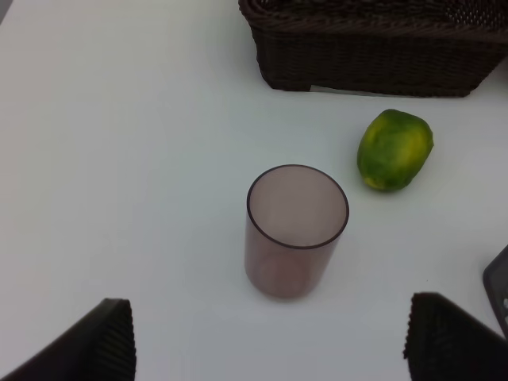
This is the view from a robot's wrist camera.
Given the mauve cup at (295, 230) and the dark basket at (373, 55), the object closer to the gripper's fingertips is the mauve cup.
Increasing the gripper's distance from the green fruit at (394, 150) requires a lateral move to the left.
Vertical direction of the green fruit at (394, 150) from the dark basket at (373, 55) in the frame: down
